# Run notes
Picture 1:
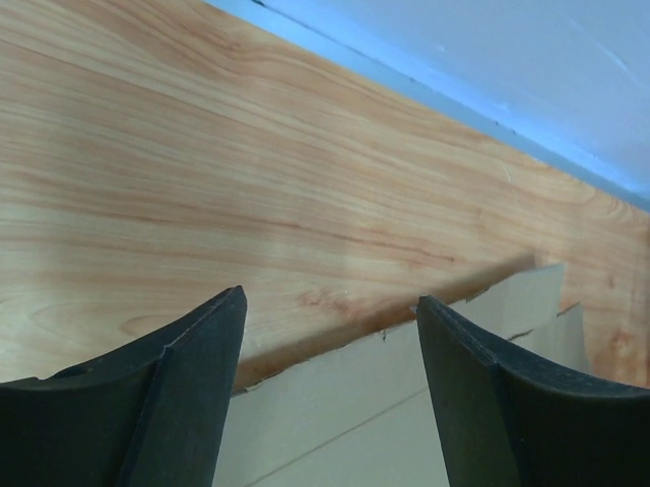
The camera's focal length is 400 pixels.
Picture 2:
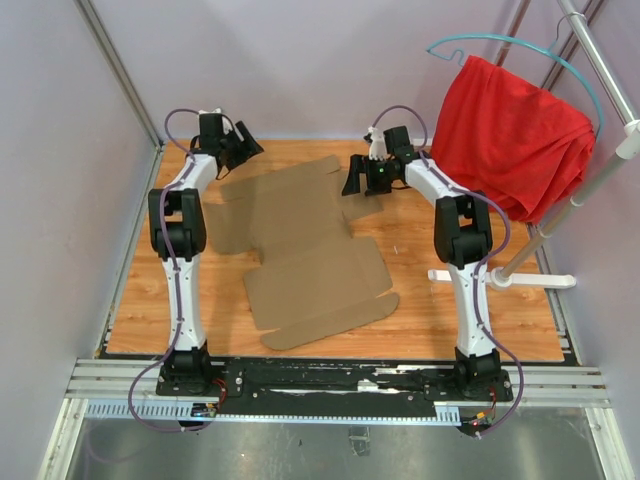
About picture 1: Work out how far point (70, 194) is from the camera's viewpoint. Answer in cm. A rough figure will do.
Depth: 15cm.
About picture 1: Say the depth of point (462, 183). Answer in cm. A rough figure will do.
About 28cm from the camera.
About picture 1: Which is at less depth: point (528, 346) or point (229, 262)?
Point (229, 262).
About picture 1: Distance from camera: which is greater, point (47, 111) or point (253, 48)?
Point (253, 48) is deeper.
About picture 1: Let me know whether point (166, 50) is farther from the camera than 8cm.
yes
